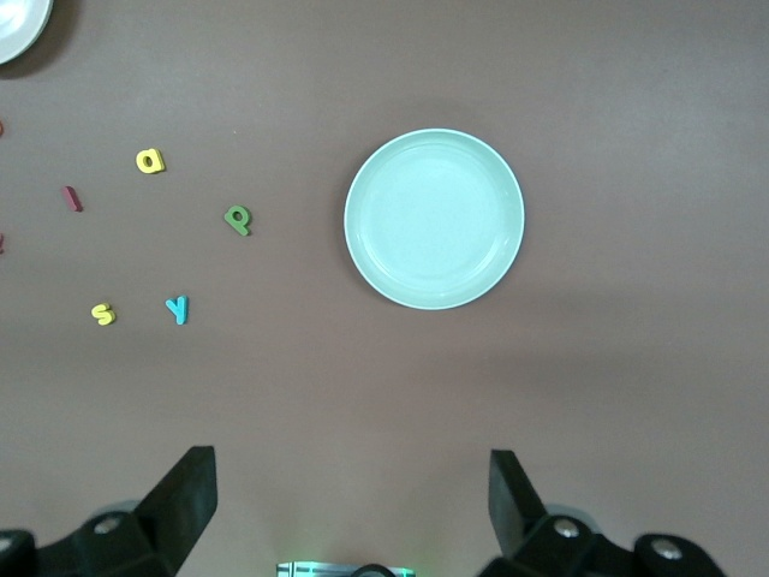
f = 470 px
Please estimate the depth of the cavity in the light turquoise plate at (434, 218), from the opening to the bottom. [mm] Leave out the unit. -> 19
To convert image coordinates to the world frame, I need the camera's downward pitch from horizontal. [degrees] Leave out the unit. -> 76
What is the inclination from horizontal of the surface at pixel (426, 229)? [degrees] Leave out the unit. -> 1
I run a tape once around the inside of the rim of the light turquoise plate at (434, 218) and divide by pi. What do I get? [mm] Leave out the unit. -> 187
